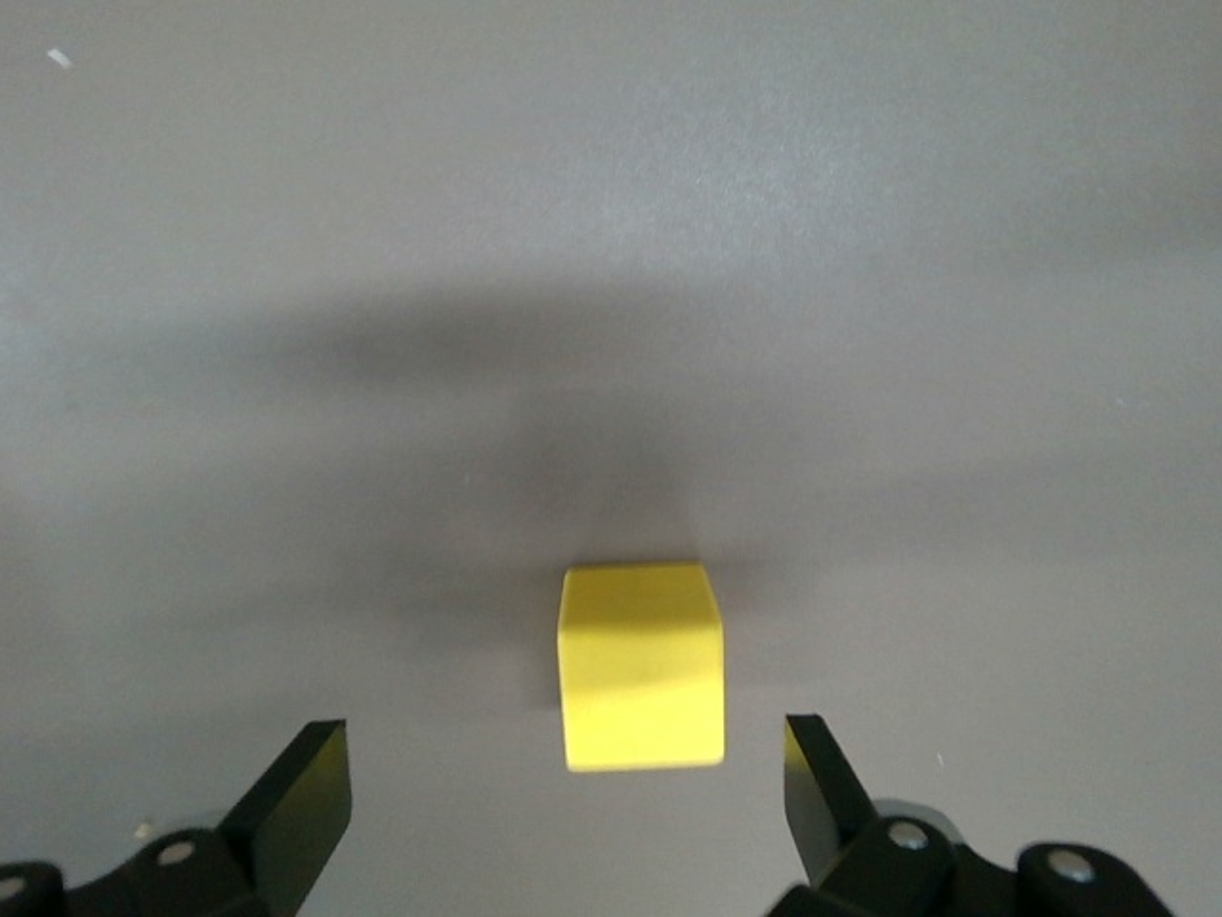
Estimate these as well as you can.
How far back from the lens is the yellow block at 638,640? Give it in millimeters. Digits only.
218
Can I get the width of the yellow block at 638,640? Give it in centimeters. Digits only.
4.9
